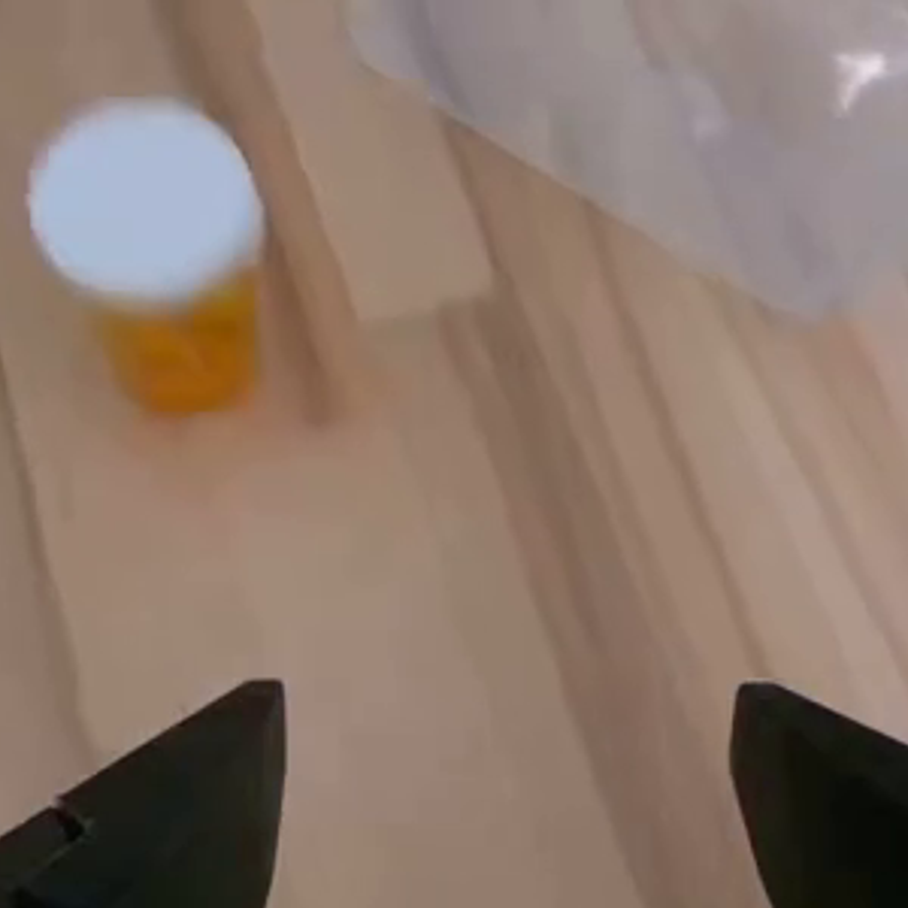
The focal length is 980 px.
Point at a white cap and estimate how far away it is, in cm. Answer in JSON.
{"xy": [143, 198], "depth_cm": 19.8}
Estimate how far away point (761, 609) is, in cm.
25.6
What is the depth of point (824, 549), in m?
0.26
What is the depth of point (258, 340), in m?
0.26
